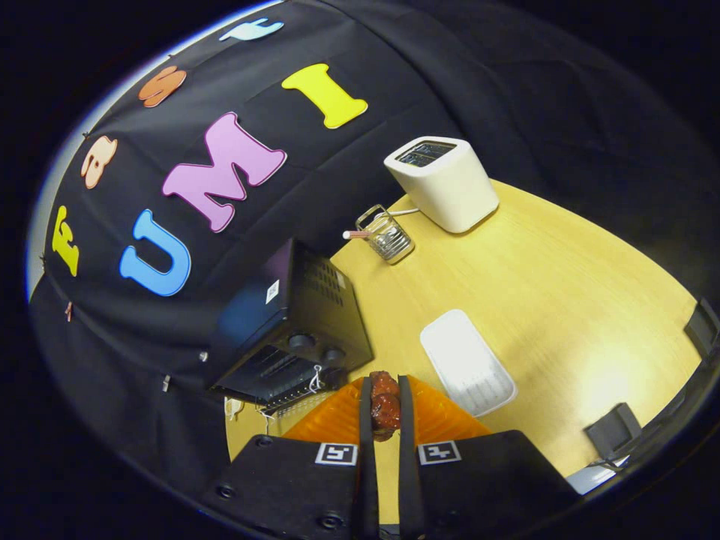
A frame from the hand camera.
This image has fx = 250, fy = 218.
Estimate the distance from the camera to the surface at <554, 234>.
Around 29.2 cm.

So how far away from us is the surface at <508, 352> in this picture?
Around 24.9 cm.

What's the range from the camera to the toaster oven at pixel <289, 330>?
Around 29.7 cm.

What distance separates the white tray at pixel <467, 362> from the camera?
Around 27.0 cm.

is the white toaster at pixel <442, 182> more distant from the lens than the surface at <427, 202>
No.

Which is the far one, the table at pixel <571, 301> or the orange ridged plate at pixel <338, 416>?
The table.

